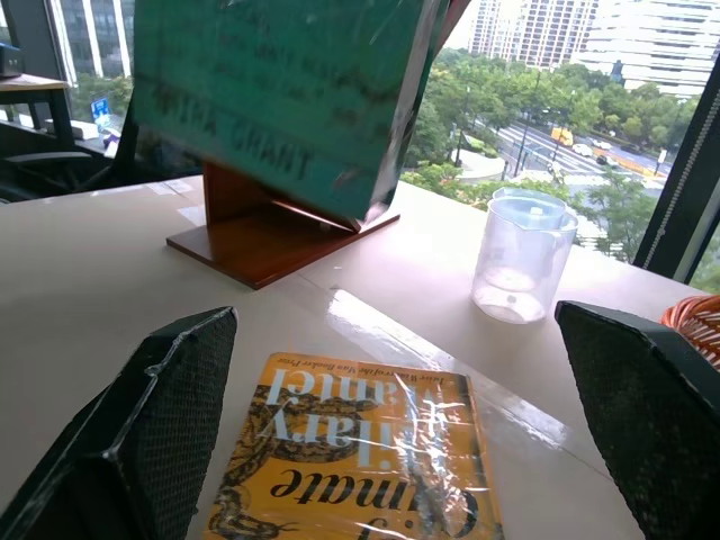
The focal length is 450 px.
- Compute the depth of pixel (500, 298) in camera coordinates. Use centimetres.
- 40.3 cm
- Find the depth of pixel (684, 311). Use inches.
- 13.4 in
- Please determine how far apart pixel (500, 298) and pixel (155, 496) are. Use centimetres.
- 37.5 cm
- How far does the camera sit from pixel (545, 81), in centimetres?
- 102.5 cm
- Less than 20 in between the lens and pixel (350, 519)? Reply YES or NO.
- YES
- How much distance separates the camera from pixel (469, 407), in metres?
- 0.286 m
